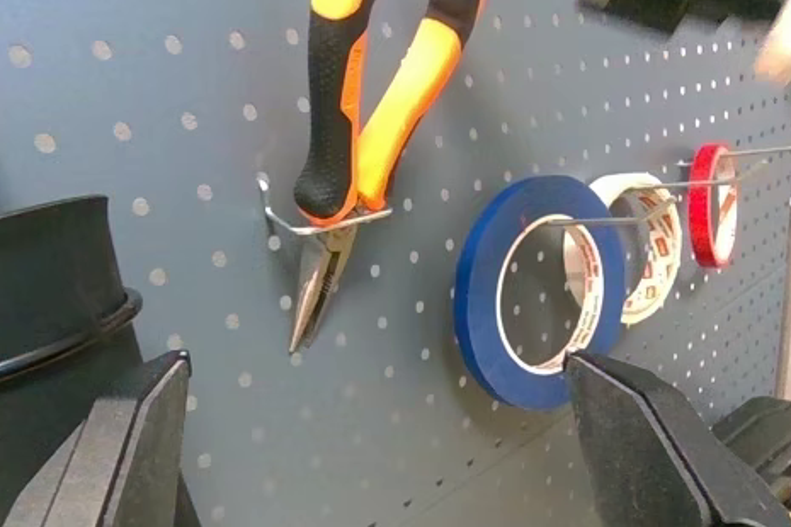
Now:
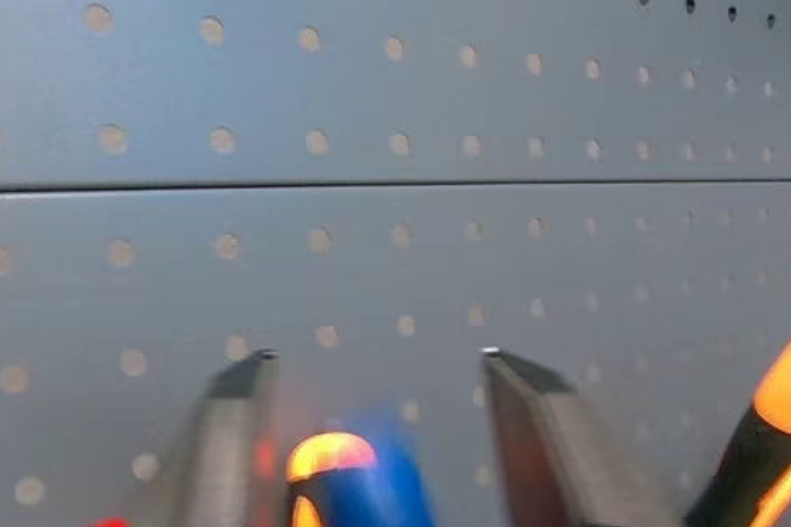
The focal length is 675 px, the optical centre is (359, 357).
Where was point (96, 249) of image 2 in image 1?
out of view
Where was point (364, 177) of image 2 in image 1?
out of view
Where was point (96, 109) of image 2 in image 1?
out of view
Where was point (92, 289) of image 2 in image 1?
out of view
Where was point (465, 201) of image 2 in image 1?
out of view
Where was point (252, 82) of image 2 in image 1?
out of view
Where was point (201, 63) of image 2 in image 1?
out of view
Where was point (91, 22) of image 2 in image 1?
out of view
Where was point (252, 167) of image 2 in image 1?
out of view
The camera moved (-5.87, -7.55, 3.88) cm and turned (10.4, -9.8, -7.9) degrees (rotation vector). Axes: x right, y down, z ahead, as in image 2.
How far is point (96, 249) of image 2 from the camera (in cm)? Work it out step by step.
Same point in image 1: out of view, so can't triangulate
Depth ≈ 14.8 cm
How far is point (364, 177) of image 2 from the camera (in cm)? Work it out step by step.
Same point in image 1: out of view, so can't triangulate
Depth ≈ 17.7 cm
